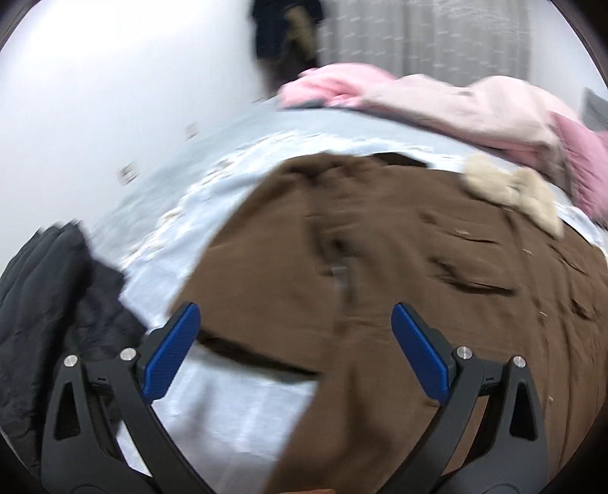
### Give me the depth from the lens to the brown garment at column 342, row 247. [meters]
0.246 m.

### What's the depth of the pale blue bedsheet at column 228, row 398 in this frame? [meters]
0.148 m.

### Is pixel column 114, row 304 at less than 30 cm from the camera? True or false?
True.

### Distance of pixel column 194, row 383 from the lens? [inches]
6.1 in.

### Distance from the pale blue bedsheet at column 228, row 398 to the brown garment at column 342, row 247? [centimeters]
18.3 cm.

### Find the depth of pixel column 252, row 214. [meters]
0.217 m.

